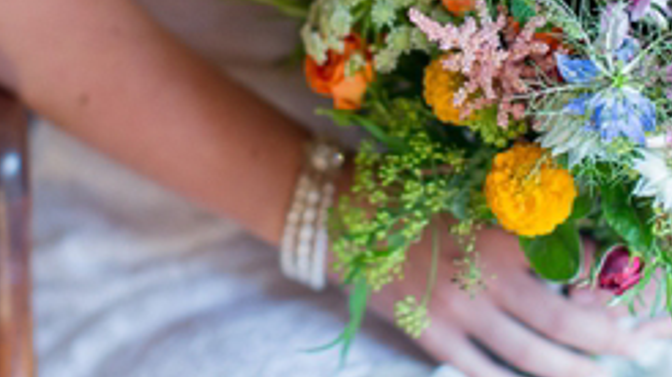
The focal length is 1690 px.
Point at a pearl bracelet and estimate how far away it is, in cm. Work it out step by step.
Position in the image: (310, 214)
Opposite edges: (299, 282), (323, 140)
Apparent span = sqrt((323 - 299)^2 + (282 - 140)^2) = 144 px
Physical span ≈ 7.1 cm
Distance from the camera = focal length * physical span / apparent span = 1690 * 7.1 / 144 = 83.3 cm
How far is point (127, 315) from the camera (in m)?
0.909
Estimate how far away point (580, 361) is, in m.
0.798
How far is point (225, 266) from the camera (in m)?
0.922
